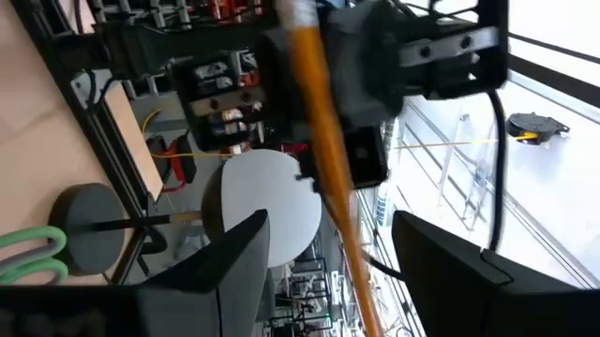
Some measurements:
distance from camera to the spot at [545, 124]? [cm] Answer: Its depth is about 235 centimeters.
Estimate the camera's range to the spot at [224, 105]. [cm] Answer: Roughly 18 centimeters from the viewpoint.
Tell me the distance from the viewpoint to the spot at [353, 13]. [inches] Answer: 6 inches or so.
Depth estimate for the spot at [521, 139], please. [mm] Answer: 2492 millimeters.
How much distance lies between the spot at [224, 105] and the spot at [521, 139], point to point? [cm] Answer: Around 298 centimeters, point to point.
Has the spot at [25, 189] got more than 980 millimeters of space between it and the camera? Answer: no
